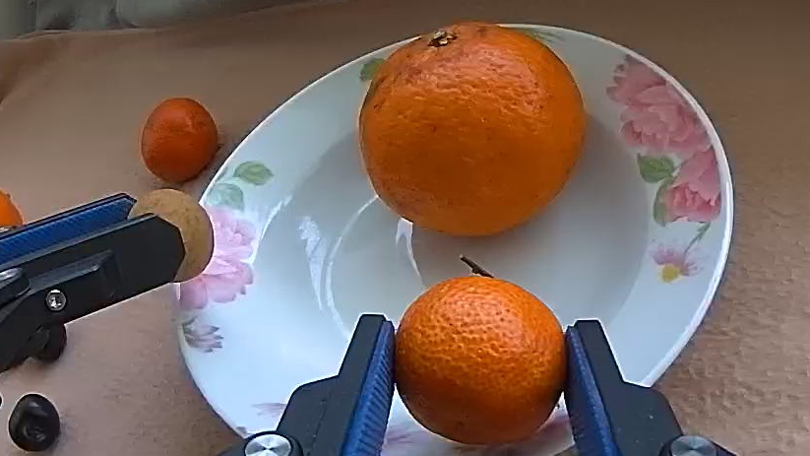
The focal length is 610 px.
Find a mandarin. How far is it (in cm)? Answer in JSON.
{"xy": [480, 358], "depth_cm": 10.6}
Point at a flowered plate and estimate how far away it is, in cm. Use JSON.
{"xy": [696, 238], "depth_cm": 15.3}
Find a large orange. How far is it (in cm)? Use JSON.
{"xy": [472, 129], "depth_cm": 16.5}
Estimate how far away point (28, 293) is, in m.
0.106
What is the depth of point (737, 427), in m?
0.139
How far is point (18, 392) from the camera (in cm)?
20.3
